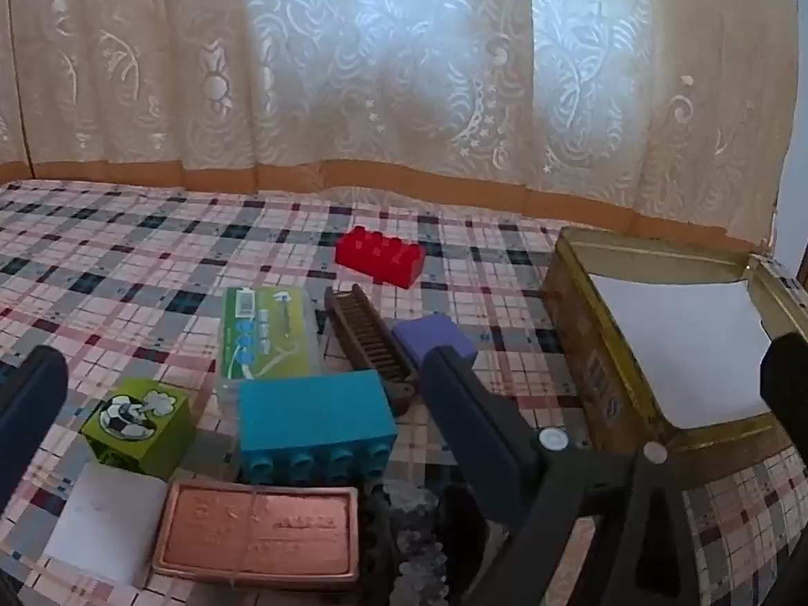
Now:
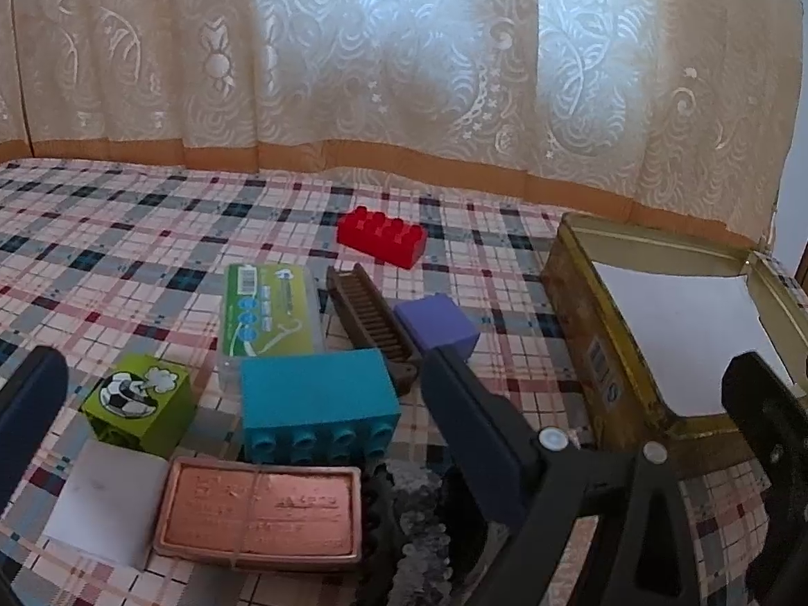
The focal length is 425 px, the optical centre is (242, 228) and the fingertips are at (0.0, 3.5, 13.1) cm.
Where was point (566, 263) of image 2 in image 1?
[565, 278]
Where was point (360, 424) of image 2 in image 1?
[358, 445]
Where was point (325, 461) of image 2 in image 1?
[323, 481]
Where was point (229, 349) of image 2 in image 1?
[228, 372]
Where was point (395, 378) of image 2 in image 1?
[392, 399]
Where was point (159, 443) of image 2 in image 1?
[158, 465]
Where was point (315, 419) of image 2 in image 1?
[312, 441]
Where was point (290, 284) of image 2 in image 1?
[288, 307]
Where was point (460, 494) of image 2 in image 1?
[459, 511]
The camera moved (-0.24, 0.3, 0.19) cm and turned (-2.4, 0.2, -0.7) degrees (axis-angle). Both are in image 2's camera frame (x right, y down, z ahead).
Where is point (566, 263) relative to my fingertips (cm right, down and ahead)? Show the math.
In image 1: (565, 278)
Lens distortion: too large to triangulate
Depth ≈ 22.1 cm
Right of the camera ≈ 21.6 cm
Down from the camera ≈ 2.3 cm
Offset = (right, down, depth) - fingertips = (21.6, 2.3, 22.1) - (0.0, 3.5, 13.1) = (21.6, -1.2, 9.0) cm
Would closing now pinch that exact spot? no
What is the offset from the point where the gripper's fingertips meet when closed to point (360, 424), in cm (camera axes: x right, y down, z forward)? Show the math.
In image 1: (358, 445)
Lens distortion: too large to triangulate
Depth ≈ 14.9 cm
Right of the camera ≈ 4.6 cm
Down from the camera ≈ 7.6 cm
Offset = (right, down, depth) - fingertips = (4.6, 7.6, 14.9) - (0.0, 3.5, 13.1) = (4.6, 4.1, 1.8) cm
Would closing now pinch that exact spot? no
